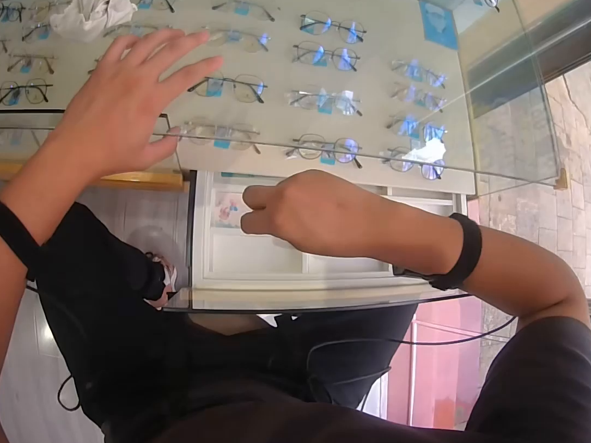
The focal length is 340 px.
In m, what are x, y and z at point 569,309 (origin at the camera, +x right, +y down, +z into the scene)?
(0.291, 0.104, 0.263)

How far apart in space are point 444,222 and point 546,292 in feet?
0.466

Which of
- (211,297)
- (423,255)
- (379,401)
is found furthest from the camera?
(379,401)

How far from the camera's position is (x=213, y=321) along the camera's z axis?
1.876 ft

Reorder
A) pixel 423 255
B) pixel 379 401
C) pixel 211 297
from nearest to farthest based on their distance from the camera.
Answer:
pixel 423 255
pixel 211 297
pixel 379 401

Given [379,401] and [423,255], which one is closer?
[423,255]

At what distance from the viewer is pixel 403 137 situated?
0.602 m

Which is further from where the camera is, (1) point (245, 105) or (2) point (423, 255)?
(1) point (245, 105)

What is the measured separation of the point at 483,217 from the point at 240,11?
6.270ft

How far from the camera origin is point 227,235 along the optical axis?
1.774 feet

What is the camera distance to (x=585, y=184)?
7.464 feet

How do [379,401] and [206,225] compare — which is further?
[379,401]

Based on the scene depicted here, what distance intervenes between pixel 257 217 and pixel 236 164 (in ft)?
0.795

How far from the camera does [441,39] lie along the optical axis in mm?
663

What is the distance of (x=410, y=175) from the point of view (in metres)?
0.610

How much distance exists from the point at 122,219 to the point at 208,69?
37.16 inches

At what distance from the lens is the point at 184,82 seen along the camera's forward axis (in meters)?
0.276

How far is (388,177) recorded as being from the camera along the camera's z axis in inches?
23.62

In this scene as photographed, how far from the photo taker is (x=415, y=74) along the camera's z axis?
628mm

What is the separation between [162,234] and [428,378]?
1.234 m

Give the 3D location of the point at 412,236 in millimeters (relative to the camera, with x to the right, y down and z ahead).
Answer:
(107, 15, 296)

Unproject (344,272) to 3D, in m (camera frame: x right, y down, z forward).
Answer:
(0.083, 0.089, 0.567)

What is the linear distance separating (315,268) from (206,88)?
35.6 cm
